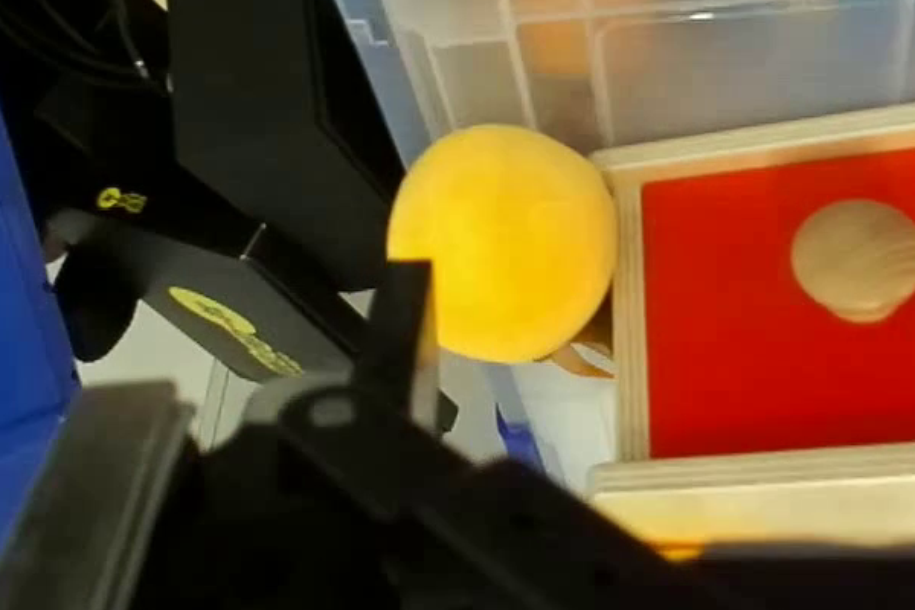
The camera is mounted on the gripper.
Input: Would you mind estimating how wide the round yellow plush toy located at x=502, y=211 is?
a. 14.9 centimetres
b. 6.1 centimetres
c. 23.2 centimetres
d. 9.6 centimetres
Output: b.
Input: depth of the round yellow plush toy located at x=502, y=211
a. 29.0 centimetres
b. 42.8 centimetres
c. 93.2 centimetres
d. 63.1 centimetres
Output: a.
